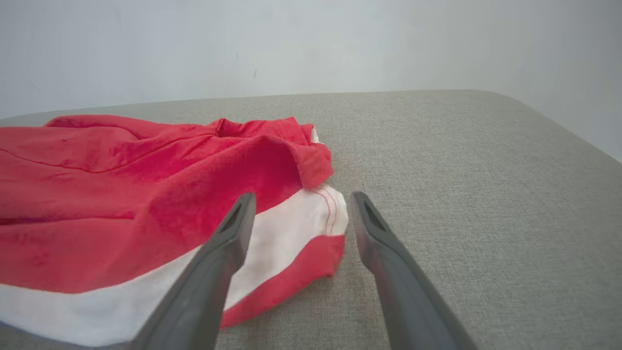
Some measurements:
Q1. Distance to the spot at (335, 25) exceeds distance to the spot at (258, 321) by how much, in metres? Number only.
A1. 0.365

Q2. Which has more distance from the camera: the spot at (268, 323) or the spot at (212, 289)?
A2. spot at (268, 323)

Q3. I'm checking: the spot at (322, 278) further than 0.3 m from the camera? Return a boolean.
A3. False

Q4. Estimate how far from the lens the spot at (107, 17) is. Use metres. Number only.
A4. 0.496

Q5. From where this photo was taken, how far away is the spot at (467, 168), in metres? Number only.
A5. 0.222

